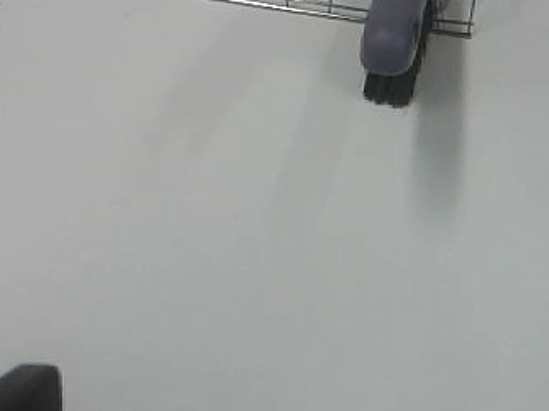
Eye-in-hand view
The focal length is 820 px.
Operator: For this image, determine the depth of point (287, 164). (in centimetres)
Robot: 52
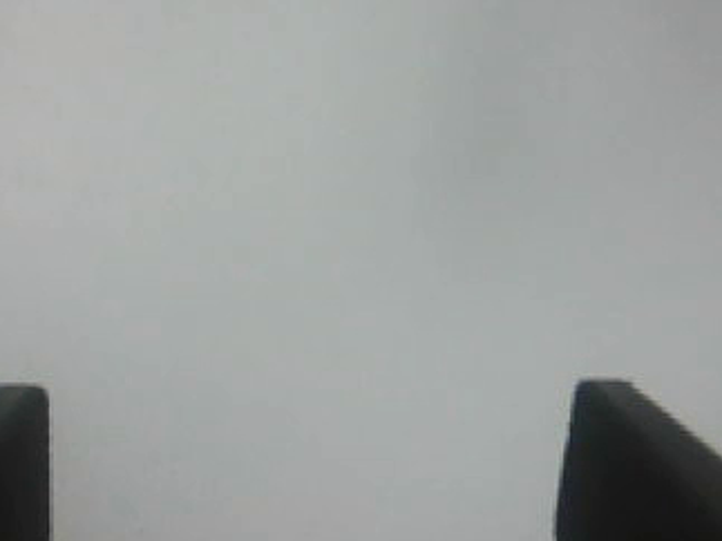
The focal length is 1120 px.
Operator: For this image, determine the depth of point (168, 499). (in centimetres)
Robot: 34
